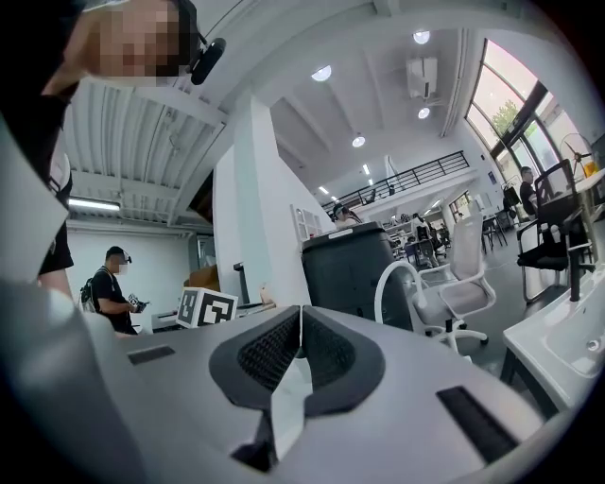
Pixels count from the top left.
Q1. Looking at this photo, is the spot at column 265, row 191 or the spot at column 364, row 123 farther from where the picture was taken?
A1. The spot at column 364, row 123

Q2. In this picture, how far from the camera is the spot at column 233, row 312 in metres?
A2. Approx. 0.20 meters

Q3. Between the spot at column 178, row 279 and the spot at column 267, row 134, what's the distance in metres?
A3. Approx. 3.58 meters

Q4. I want to know how far the spot at column 267, row 134 is from the camera. Use metres.
A4. Approx. 0.89 meters

Q5. For this image, is the spot at column 390, row 217 less than 10 meters away from the camera? Answer yes or no.
A5. Yes

